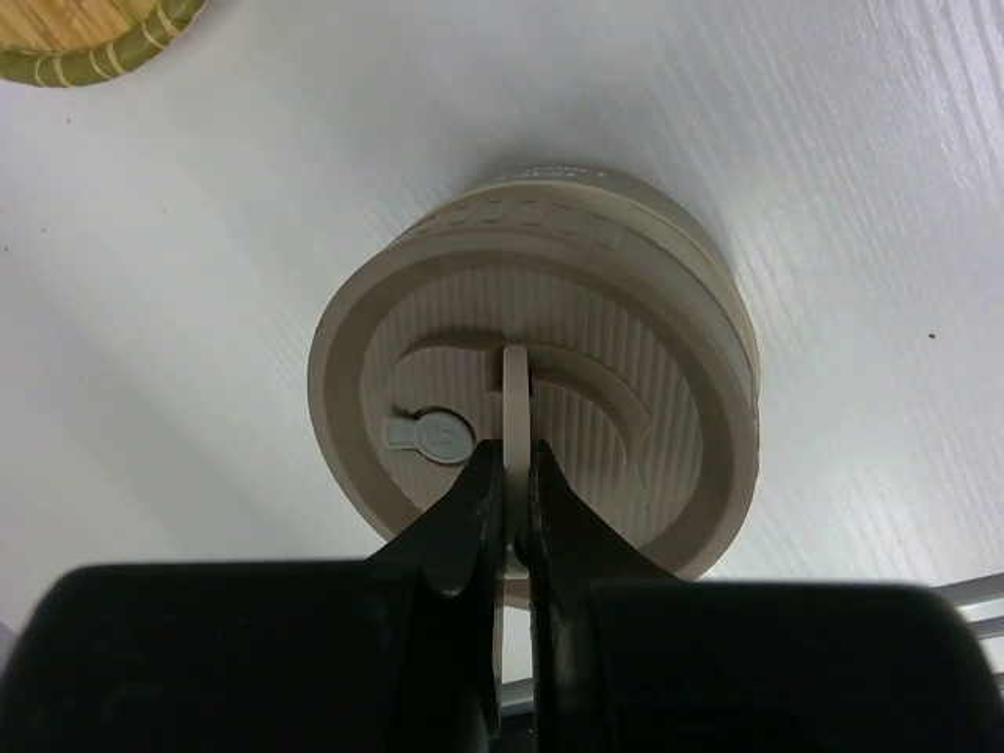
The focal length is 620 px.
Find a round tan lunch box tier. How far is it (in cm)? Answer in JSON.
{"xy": [576, 265], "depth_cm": 12.5}
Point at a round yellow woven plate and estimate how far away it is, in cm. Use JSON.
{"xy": [57, 43], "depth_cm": 18.6}
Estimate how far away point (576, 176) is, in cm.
15.7
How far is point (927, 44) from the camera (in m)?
0.15
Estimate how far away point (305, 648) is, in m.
0.03
